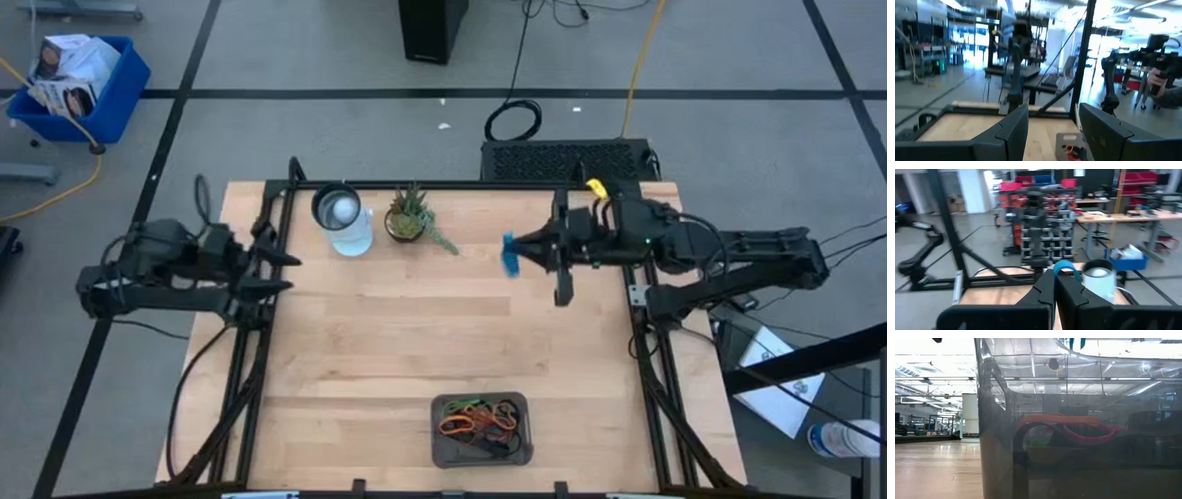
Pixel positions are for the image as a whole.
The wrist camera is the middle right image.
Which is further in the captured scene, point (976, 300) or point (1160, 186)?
point (1160, 186)

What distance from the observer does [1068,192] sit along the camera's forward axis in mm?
2062

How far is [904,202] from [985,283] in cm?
598.9

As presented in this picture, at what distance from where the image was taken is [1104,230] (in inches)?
142.99

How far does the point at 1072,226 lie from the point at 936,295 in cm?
212.8

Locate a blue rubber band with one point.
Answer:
(1064, 266)

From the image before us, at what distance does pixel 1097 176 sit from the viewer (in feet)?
13.71

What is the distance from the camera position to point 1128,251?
7.510 feet

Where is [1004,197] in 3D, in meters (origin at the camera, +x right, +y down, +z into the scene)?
(-0.585, -0.898, 2.454)

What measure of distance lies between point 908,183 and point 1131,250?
21.289ft

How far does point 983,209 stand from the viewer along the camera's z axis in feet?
18.18

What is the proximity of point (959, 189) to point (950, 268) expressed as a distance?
3952mm

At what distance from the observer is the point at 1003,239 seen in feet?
11.68

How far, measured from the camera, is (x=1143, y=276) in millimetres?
2120

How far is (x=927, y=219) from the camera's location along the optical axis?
15.914ft

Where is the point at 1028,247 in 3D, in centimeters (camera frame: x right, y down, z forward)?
(-18.7, -4.6, 243.3)

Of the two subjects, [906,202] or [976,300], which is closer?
[976,300]
